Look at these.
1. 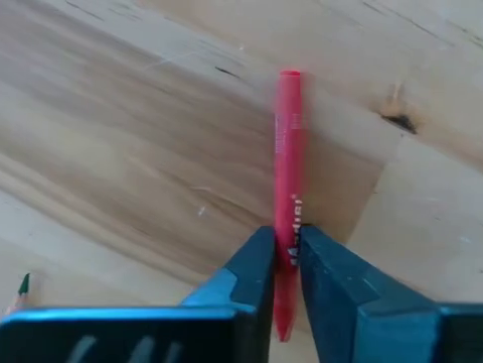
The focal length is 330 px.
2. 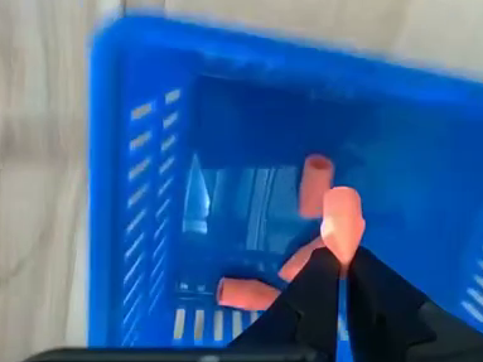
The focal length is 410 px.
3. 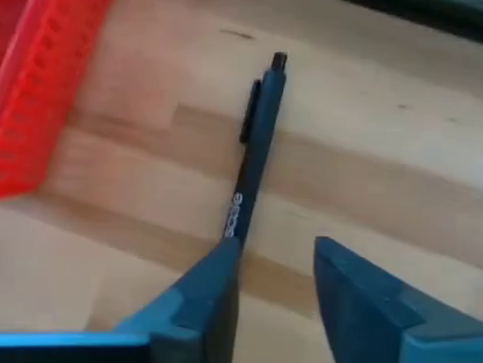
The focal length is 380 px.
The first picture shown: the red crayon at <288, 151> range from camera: 90mm
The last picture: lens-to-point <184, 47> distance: 176mm
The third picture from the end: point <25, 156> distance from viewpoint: 108mm
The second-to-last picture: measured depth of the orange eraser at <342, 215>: 103mm
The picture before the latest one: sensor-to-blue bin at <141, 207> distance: 109mm
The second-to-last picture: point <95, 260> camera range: 93mm
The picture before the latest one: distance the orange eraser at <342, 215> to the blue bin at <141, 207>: 51mm
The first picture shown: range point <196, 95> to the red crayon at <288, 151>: 35mm
